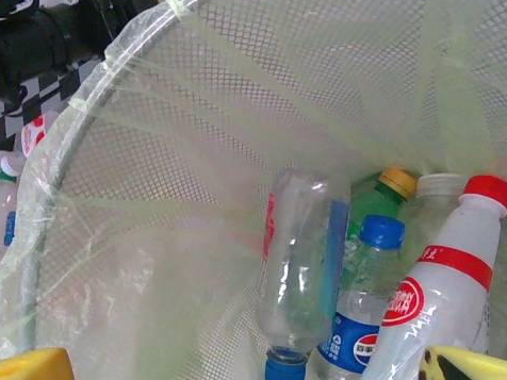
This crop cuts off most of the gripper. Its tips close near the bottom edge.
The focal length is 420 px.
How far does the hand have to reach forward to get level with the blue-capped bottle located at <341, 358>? Roughly 157 mm
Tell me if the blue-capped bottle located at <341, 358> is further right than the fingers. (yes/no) Yes
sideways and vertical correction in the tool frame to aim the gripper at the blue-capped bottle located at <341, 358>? 73 mm to the right and 157 mm down
